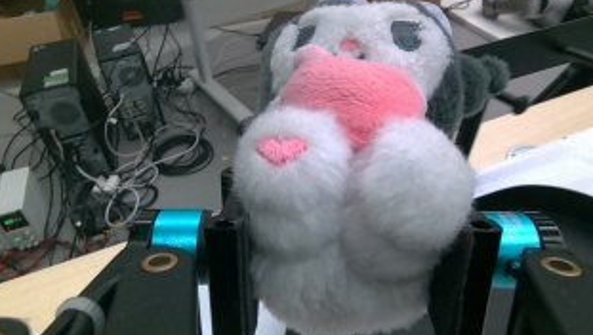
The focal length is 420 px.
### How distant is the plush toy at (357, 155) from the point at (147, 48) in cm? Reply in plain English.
I get 243.9 cm.

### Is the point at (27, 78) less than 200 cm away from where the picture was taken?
Yes.

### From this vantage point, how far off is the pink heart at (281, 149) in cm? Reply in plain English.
Around 7.4 cm.

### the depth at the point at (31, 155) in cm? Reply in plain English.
The camera is 161.8 cm from the point at (31, 155).

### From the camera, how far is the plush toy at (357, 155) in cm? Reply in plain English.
Its depth is about 7.4 cm.

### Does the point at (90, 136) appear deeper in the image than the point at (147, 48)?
No.

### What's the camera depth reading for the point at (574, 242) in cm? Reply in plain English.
I'd estimate 34.7 cm.

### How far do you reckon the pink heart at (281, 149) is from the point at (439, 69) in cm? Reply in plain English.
Roughly 4.0 cm in a straight line.

